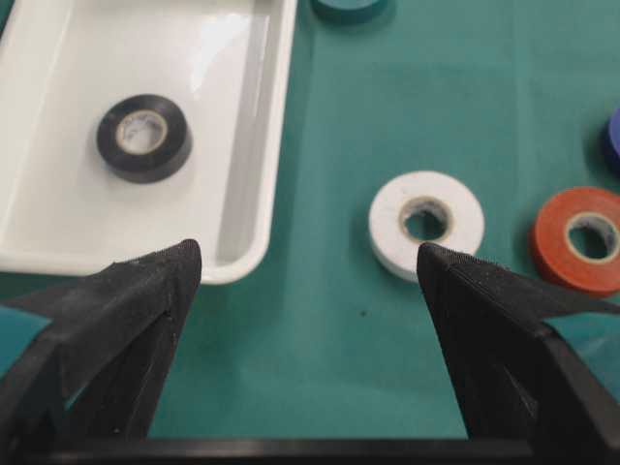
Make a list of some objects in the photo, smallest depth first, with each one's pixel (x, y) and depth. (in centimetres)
- red tape roll: [556, 260]; 40.7 cm
- white tape roll: [441, 195]; 43.0 cm
- black tape roll: [144, 139]; 47.0 cm
- white plastic tray: [63, 63]; 51.2 cm

